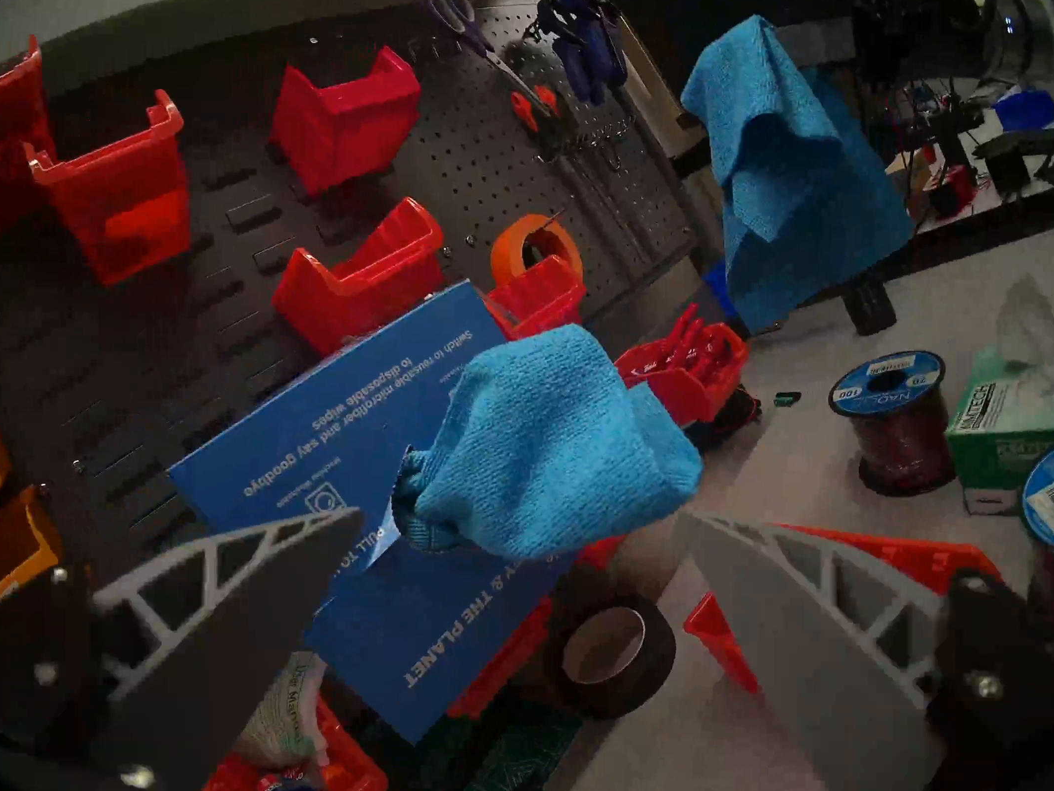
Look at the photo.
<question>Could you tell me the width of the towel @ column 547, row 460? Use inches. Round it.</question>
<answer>4 inches</answer>
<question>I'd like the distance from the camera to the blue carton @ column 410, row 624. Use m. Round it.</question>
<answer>0.24 metres</answer>
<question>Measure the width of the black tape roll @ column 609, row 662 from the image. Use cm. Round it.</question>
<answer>10 centimetres</answer>
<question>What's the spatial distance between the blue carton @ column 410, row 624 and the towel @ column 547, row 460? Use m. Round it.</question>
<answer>0.11 metres</answer>
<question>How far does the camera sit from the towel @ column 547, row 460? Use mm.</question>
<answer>209 millimetres</answer>
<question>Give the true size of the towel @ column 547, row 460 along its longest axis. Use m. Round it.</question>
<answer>0.14 metres</answer>
